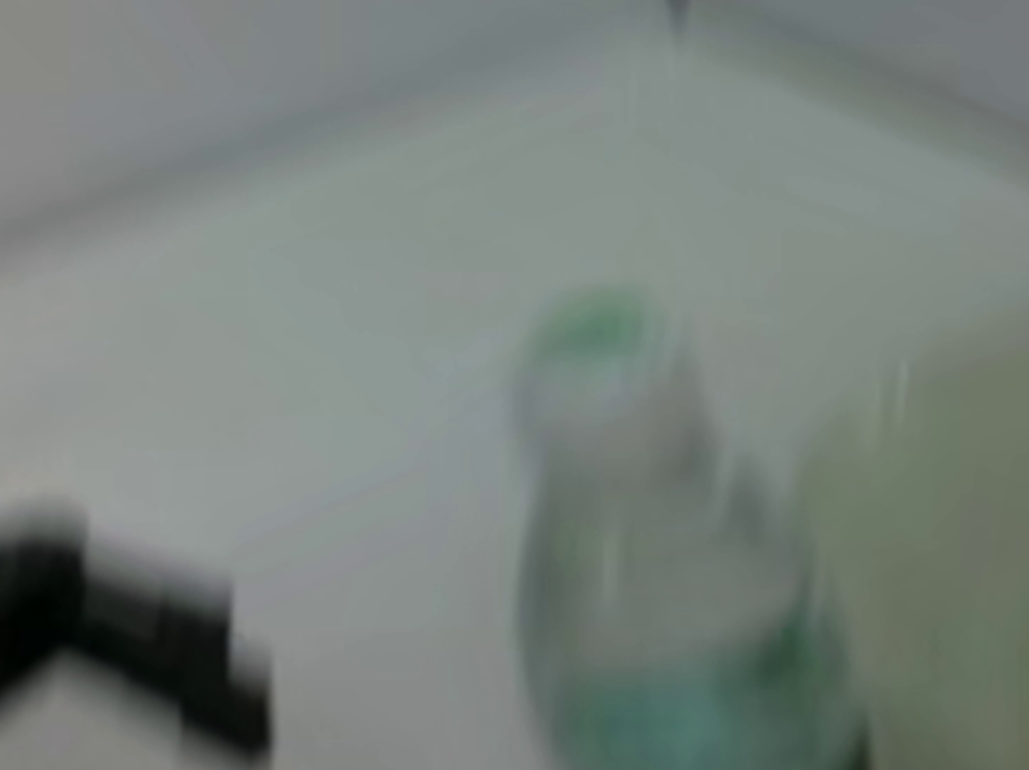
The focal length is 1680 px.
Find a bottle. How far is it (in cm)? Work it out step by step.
Location: (688, 674)
Edges: (524, 653), (811, 573)
Size in the image = √((811 - 524)² + (653 - 573)²) = 298 px
True size ≈ 5.5 cm
Depth = focal length × true size / size in the image = 1680 × 5.5 / 298 = 31.0 cm
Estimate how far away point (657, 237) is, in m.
0.653
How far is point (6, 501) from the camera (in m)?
0.579
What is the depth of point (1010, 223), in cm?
60.7
